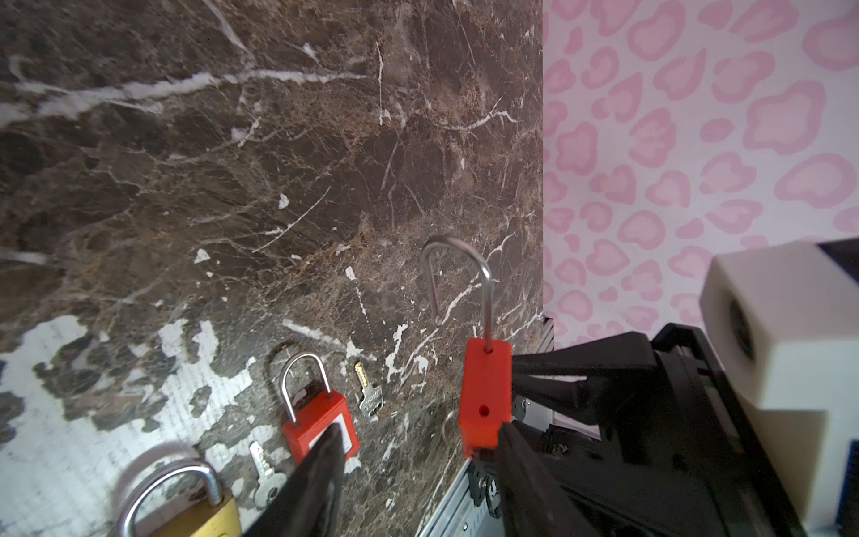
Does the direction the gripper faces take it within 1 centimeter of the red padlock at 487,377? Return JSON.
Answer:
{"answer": false}
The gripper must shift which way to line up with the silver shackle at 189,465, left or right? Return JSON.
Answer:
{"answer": "left"}
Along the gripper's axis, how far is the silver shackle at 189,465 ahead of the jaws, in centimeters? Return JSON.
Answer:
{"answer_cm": 3.1}
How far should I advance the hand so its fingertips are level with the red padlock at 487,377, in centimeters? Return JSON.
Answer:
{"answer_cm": 3.6}
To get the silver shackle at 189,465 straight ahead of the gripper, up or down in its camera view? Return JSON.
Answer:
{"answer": "down"}
